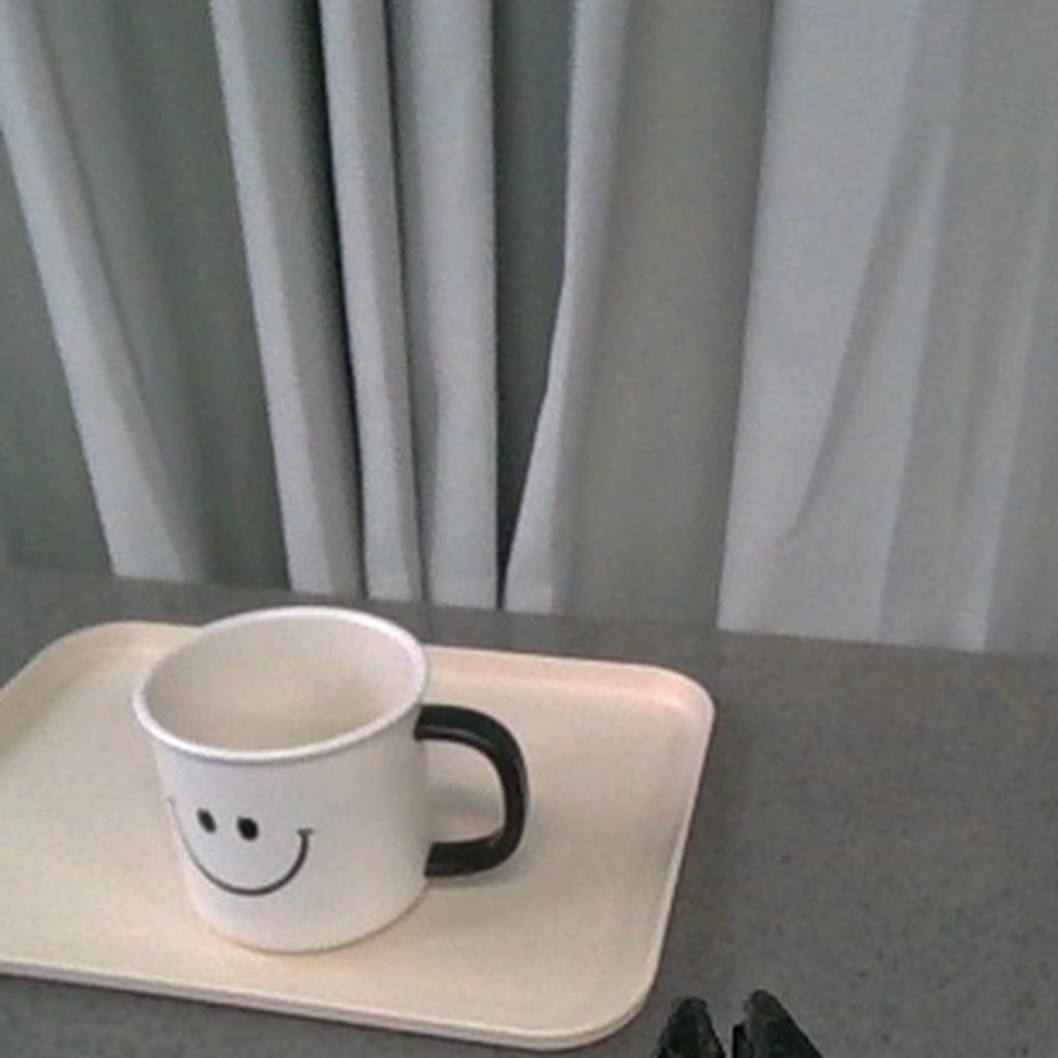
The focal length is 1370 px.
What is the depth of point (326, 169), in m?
0.585
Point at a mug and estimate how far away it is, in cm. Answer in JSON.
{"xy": [285, 717], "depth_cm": 48.5}
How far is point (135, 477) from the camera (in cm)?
67.8
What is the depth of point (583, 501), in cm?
64.8
